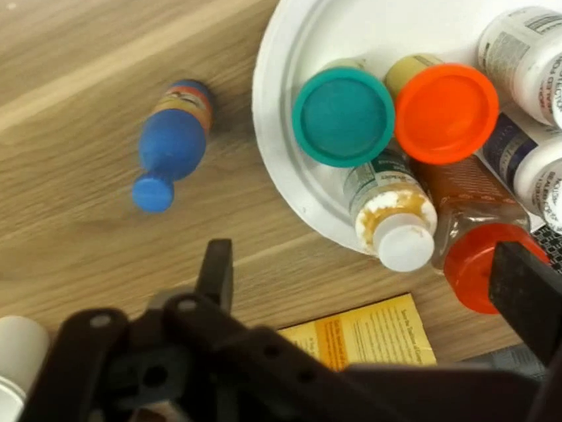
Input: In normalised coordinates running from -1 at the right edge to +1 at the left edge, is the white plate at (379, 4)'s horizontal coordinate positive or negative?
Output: negative
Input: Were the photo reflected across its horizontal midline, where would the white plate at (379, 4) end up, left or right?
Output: right
